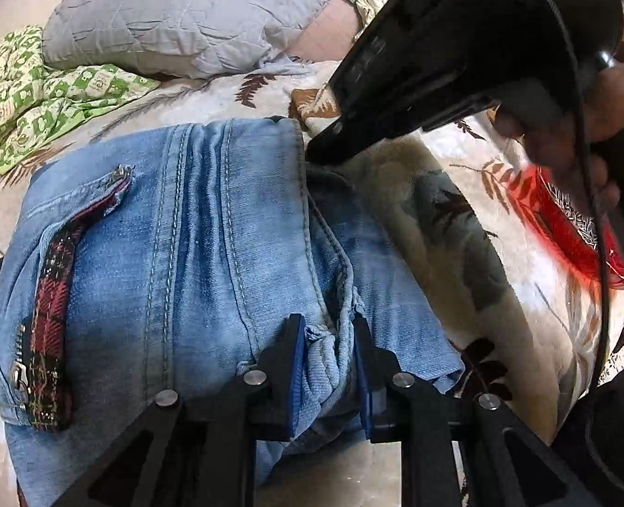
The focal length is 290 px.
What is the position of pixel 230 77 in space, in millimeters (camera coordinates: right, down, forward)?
(-132, -276, 374)

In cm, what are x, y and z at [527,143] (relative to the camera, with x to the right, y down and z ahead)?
(7.8, -4.0, 7.7)

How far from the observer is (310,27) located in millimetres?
469

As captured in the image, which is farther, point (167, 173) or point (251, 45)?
point (251, 45)

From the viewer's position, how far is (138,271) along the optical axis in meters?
0.101

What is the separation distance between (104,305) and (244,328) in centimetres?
5.9

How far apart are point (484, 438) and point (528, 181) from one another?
334 millimetres

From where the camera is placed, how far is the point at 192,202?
119 mm

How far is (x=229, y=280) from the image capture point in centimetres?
10.6

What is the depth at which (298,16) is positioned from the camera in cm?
40.0

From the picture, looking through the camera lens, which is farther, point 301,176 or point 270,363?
point 301,176

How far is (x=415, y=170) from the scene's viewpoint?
0.596 feet

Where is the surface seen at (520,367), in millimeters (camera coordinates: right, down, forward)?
(126, 70, 130)

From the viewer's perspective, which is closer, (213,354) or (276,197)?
(213,354)

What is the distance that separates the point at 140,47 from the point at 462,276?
0.524m

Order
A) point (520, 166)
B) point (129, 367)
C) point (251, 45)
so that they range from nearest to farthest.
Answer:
point (129, 367) → point (520, 166) → point (251, 45)

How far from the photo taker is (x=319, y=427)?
3.96 inches

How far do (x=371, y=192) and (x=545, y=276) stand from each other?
17.0 cm

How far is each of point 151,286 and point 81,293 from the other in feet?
0.121

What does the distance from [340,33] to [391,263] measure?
23.85 inches

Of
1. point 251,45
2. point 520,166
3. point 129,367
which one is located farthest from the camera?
point 251,45

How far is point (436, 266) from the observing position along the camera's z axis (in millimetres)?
172

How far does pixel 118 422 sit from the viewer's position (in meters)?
0.069
